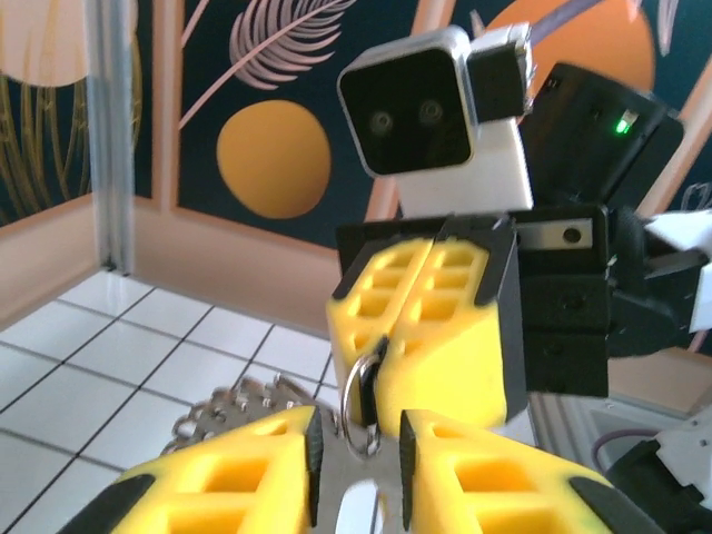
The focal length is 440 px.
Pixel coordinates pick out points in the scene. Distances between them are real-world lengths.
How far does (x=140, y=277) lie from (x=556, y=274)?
0.78 m

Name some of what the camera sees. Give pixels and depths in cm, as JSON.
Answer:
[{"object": "aluminium post", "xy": [112, 122], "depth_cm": 65.7}]

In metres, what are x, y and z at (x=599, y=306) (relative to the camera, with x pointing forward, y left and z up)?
(0.151, -0.085, -0.013)

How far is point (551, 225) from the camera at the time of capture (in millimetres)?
157

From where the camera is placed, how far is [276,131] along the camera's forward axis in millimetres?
643

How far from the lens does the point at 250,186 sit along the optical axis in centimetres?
68.6

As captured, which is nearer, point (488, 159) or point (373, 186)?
point (488, 159)

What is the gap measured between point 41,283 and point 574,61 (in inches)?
30.63

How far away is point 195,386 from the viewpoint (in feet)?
1.77

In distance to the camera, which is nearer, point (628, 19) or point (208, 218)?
point (628, 19)

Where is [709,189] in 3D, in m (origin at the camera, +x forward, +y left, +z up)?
(0.573, -0.468, 0.105)

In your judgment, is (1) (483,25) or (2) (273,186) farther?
(2) (273,186)

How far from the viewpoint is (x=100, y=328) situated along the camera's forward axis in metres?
0.59

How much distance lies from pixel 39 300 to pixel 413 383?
683 mm

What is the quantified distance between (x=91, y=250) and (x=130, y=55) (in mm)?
318

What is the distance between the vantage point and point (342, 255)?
0.19 meters

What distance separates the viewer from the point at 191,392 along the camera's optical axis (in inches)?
20.92

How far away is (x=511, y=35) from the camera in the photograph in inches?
5.62
